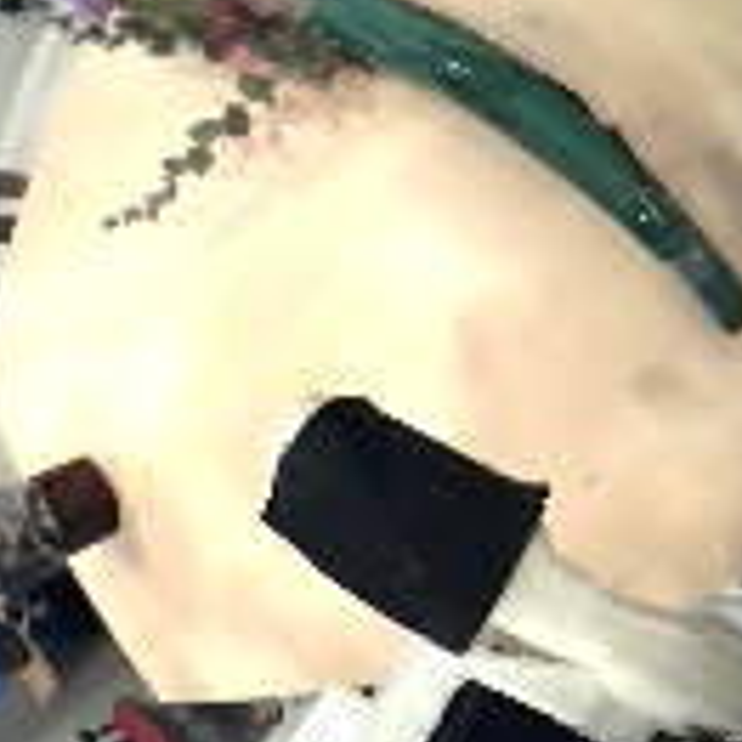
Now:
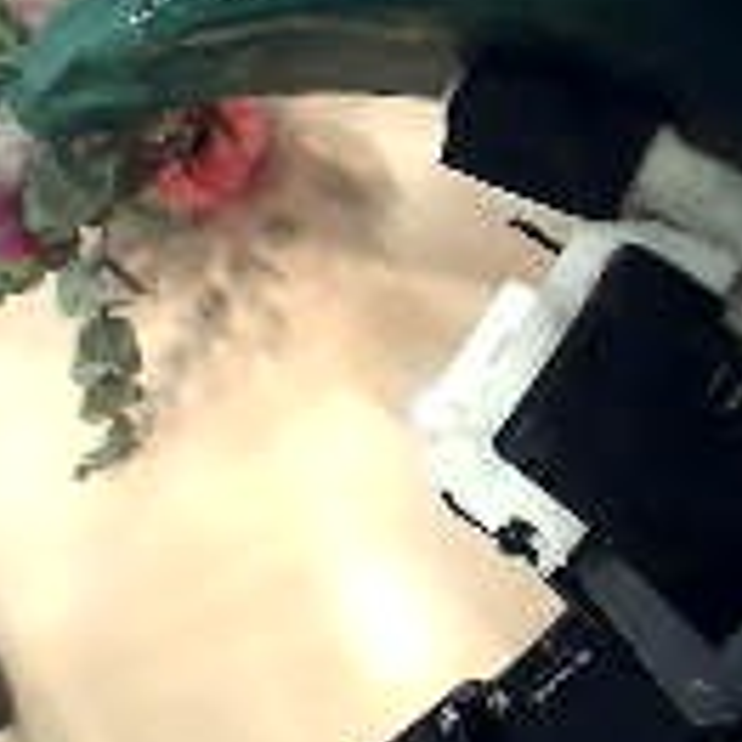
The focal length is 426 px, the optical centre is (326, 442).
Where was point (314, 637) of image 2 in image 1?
[408, 227]
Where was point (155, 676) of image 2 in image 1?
[275, 342]
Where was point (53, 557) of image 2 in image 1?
[163, 300]
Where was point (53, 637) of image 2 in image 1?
[166, 380]
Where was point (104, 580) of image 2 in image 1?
[220, 284]
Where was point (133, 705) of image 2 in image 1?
[253, 389]
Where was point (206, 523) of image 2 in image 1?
[312, 185]
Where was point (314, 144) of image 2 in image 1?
out of view
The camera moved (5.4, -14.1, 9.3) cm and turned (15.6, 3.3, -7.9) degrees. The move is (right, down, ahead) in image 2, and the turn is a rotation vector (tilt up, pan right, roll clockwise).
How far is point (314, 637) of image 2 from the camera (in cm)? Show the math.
Match in image 1: (408, 227)
Lens distortion: too large to triangulate
Estimated depth ≈ 17.9 cm
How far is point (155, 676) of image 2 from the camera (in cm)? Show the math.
Match in image 1: (275, 342)
Lens distortion: too large to triangulate
Estimated depth ≈ 23.6 cm
